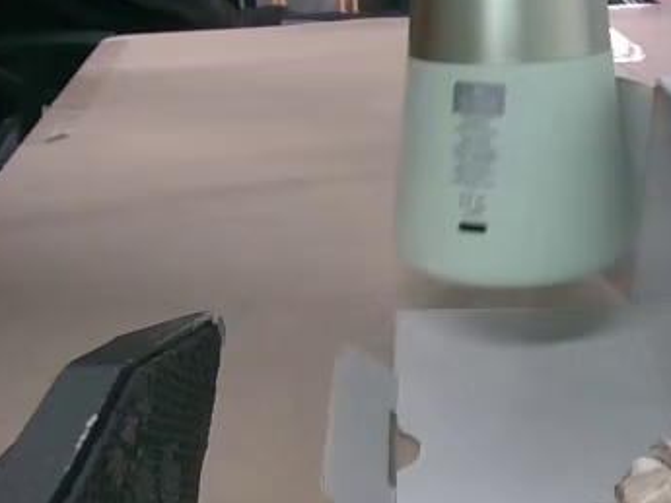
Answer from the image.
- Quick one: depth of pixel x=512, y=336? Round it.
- 26 cm
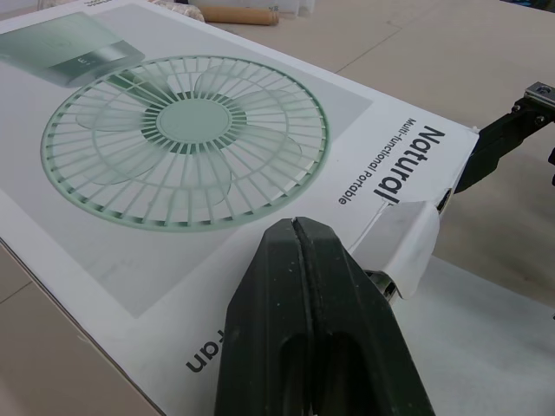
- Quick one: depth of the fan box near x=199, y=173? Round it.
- 12 cm
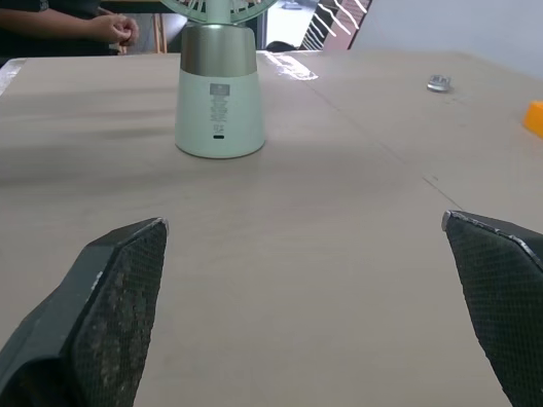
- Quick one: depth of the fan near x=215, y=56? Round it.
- 30 cm
